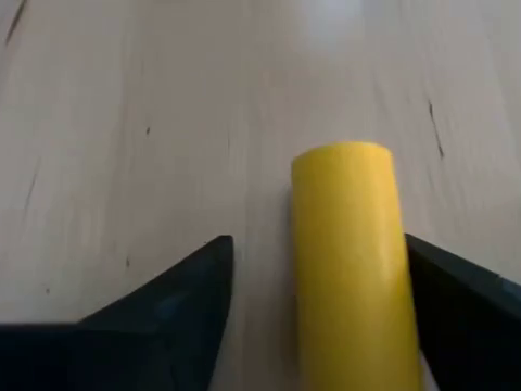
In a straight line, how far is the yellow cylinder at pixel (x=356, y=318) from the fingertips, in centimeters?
3.7 cm
